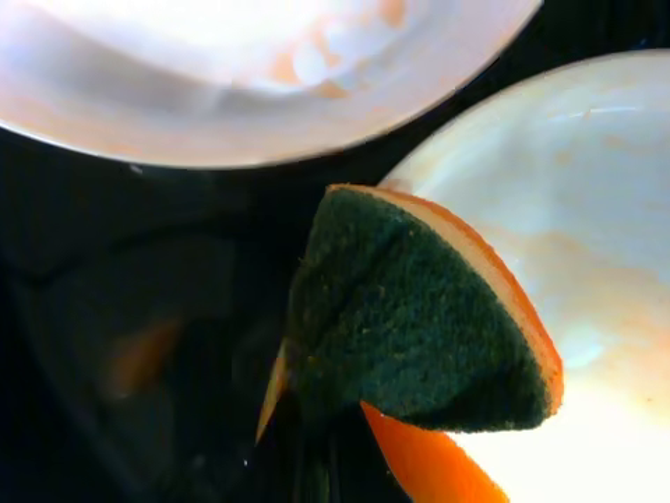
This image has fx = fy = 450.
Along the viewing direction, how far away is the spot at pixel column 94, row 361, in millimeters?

It's 112 mm away.

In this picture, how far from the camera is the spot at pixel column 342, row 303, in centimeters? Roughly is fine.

The camera is 8 cm from the spot at pixel column 342, row 303.

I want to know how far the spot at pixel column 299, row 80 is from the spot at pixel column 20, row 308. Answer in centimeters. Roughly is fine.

Roughly 9 cm in a straight line.

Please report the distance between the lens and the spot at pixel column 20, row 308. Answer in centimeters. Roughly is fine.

About 11 cm.

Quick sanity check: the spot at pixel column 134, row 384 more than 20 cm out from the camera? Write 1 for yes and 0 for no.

0

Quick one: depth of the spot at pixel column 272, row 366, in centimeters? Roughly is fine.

Estimated at 12 cm.

